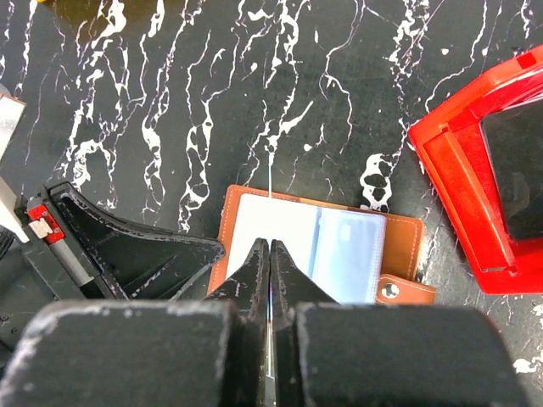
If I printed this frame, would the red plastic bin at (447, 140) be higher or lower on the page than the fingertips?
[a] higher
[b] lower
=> a
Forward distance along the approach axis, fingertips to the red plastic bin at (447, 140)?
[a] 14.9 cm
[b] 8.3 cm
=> b
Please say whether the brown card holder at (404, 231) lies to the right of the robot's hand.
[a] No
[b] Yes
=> b
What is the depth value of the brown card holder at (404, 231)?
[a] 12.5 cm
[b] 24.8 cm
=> b
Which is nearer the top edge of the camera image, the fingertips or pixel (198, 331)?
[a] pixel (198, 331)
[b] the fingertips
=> b
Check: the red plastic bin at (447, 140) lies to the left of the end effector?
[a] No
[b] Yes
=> a
